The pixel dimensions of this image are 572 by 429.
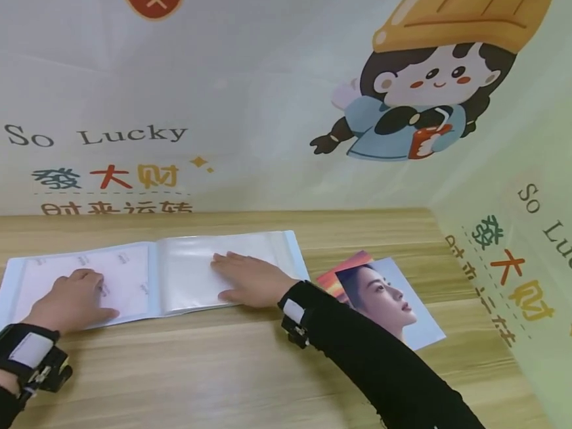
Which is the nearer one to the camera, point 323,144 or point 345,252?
point 323,144

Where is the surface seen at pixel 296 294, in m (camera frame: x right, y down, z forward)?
(0.014, 0.117, 0.450)

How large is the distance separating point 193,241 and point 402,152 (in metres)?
0.400

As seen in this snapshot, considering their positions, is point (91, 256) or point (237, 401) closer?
point (237, 401)

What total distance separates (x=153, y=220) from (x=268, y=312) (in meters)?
0.284

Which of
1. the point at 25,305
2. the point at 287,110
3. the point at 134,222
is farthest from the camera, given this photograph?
the point at 134,222

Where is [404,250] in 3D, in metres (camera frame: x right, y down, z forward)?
(0.239, 0.081, 0.683)

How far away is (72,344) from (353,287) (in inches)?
17.40

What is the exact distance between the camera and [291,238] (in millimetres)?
650

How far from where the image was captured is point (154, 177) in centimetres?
55.7

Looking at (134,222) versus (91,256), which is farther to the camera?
(134,222)

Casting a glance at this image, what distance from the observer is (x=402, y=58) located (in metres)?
0.406

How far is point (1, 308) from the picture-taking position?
0.498 meters

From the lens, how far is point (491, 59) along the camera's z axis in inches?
17.31

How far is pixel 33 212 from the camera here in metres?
0.590

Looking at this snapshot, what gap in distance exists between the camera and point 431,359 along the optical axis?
0.548 meters

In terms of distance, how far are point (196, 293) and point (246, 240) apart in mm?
139

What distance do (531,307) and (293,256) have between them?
38.7 centimetres

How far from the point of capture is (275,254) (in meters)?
0.618

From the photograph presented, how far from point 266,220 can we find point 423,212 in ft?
1.189

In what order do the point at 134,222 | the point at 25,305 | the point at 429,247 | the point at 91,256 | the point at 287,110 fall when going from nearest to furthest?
the point at 287,110, the point at 25,305, the point at 91,256, the point at 134,222, the point at 429,247

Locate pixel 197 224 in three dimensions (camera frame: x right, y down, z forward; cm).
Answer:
(-16.8, 2.0, 64.4)

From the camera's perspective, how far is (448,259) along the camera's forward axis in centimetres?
68.5
